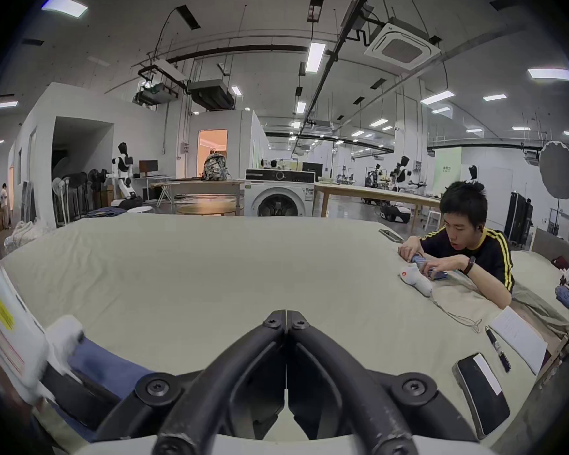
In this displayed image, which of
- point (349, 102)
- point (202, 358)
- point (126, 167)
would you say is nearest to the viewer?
point (202, 358)

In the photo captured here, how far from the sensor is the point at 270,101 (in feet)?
23.368

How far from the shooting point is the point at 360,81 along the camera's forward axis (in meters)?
5.696

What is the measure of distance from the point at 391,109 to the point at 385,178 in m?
3.410

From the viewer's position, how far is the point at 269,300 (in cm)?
36.8

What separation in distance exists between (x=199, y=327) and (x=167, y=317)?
0.233 feet

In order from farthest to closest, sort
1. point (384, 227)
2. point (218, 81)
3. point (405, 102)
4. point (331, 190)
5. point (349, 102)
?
point (349, 102)
point (405, 102)
point (218, 81)
point (331, 190)
point (384, 227)

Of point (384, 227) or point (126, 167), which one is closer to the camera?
point (384, 227)

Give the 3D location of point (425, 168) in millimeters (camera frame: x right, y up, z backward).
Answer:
(5028, 2124, -5194)

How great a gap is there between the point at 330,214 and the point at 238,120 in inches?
179.69

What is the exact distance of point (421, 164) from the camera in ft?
16.999

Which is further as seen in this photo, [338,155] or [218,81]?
[338,155]

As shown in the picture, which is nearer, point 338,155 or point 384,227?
point 384,227

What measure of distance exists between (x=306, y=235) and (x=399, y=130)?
708.8 cm

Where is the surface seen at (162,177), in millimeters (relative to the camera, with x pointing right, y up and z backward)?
(-3780, 1557, -4830)

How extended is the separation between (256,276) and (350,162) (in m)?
8.277

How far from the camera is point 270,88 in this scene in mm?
6792

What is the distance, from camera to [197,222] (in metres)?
0.888

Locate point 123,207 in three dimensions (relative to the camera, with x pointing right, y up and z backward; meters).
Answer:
(-3.190, 0.420, -2.743)

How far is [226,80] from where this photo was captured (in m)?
6.002

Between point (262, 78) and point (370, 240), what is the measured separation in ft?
28.466

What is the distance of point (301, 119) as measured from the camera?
291.90 inches

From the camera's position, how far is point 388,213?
3833mm
